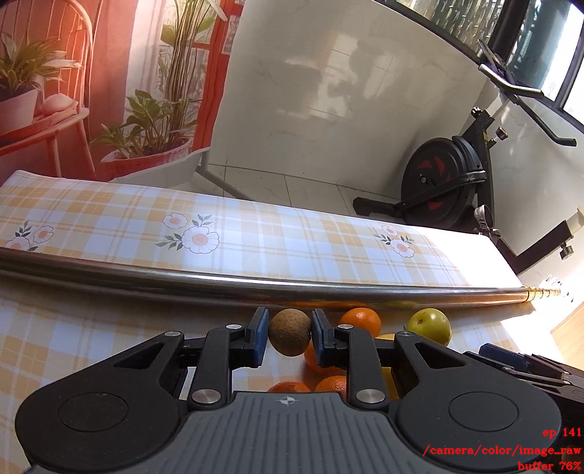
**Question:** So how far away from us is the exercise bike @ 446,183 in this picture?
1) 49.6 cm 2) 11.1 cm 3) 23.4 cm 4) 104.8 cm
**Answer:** 4) 104.8 cm

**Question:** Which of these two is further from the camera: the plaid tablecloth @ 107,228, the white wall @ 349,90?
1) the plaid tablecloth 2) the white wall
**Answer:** 2) the white wall

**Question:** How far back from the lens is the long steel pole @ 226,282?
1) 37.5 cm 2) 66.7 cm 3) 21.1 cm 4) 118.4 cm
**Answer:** 3) 21.1 cm

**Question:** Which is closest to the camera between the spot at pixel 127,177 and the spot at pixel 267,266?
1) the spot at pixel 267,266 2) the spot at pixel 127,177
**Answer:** 1) the spot at pixel 267,266

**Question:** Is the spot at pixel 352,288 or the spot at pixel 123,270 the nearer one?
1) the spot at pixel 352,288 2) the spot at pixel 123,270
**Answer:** 2) the spot at pixel 123,270

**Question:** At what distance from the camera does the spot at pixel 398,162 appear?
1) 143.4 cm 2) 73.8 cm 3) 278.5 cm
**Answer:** 1) 143.4 cm

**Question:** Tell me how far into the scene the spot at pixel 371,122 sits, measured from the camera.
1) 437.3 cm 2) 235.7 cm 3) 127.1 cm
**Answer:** 3) 127.1 cm

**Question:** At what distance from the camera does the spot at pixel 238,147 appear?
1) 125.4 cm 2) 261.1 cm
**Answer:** 1) 125.4 cm

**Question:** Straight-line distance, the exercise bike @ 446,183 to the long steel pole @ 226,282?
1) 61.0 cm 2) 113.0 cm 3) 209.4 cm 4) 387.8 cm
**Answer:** 2) 113.0 cm

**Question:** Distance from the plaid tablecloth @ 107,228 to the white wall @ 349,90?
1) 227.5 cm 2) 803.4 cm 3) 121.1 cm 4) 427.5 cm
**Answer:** 3) 121.1 cm

